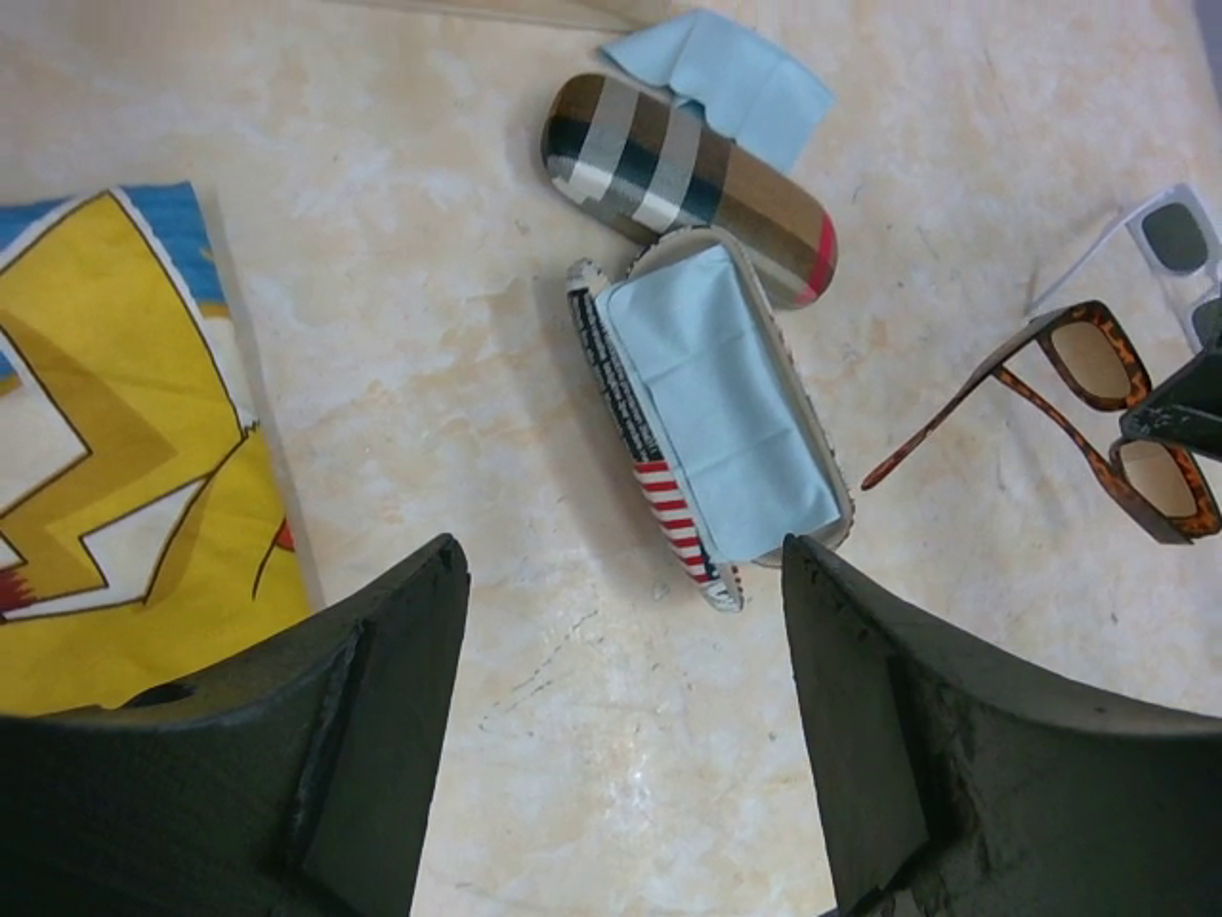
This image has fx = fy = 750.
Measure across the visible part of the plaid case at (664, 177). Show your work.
Physical size ≈ 15.4 cm
Endpoints: (546, 123), (836, 256)
Apparent size = √((836 − 546)² + (256 − 123)²) = 319 px
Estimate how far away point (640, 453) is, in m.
0.292
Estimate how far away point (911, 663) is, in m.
0.085
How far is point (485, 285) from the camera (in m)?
0.328
